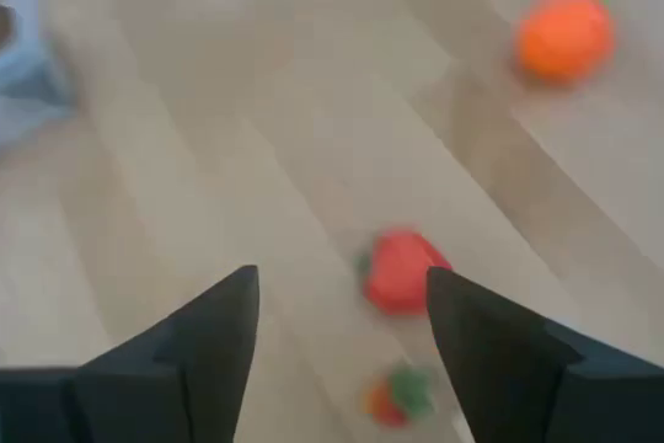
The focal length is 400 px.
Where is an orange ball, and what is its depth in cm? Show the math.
Pixel: (566, 37)
Opposite edges: (518, 41), (612, 41)
Apparent size = 612 − 518 = 94 px
Real size ≈ 5.5 cm
Distance from the camera = focal length × real size / apparent size = 400 × 5.5 / 94 = 23.4 cm
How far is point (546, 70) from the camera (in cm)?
24.7
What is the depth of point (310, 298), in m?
0.232
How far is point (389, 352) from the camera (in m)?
0.216
